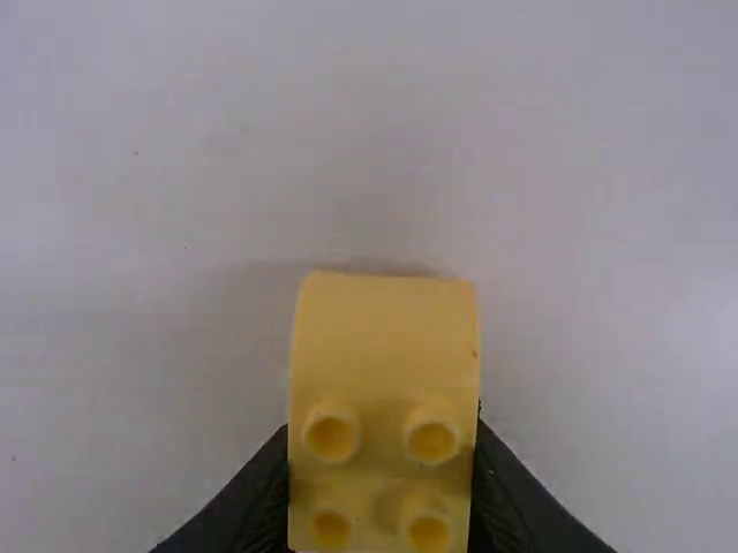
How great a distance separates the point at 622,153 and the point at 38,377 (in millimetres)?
139

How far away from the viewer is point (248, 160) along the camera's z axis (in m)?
0.097

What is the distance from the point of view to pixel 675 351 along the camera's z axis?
0.344 ft

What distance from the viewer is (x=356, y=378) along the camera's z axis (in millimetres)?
73

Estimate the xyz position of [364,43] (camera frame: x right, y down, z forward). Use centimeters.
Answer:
(-0.3, -5.0, 9.4)

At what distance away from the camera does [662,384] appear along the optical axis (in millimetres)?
105

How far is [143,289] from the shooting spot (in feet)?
0.324

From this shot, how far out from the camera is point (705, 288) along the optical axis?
0.341 feet

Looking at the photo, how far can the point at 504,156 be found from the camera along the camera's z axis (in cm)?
9.9

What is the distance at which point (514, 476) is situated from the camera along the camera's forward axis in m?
0.068

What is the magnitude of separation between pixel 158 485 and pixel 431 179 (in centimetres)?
9.3

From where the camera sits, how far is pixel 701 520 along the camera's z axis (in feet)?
0.357

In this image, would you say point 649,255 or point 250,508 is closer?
point 250,508

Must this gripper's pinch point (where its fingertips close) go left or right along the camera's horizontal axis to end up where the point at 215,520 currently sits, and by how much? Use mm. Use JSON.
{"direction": "left", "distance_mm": 22}

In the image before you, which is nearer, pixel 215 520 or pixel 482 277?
pixel 215 520

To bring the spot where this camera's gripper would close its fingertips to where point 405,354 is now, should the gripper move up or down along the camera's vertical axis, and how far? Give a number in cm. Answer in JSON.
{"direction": "up", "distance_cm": 2.2}

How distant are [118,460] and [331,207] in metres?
0.075

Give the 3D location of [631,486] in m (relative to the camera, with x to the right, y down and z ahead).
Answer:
(0.061, 0.050, 0.107)

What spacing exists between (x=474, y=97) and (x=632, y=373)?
7.3 cm

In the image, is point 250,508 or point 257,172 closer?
point 250,508

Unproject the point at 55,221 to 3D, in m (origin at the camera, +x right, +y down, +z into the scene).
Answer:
(-0.070, -0.013, 0.096)

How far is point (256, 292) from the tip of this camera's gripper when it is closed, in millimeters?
42

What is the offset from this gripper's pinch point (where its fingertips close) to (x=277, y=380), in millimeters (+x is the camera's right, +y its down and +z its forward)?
(-23, -12, 6)

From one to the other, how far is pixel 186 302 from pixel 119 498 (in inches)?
1.91

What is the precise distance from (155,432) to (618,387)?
0.107m
